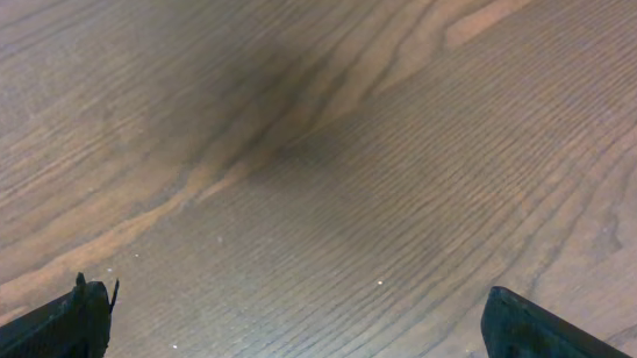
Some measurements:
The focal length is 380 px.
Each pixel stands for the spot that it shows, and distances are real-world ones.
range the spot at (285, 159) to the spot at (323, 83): 6.7 centimetres.
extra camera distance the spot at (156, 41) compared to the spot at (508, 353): 21.0 centimetres.
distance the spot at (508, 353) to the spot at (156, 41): 31.3 centimetres.
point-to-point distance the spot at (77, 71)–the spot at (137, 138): 8.2 centimetres.
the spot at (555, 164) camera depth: 27.6 centimetres.
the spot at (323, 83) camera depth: 29.0 centimetres.
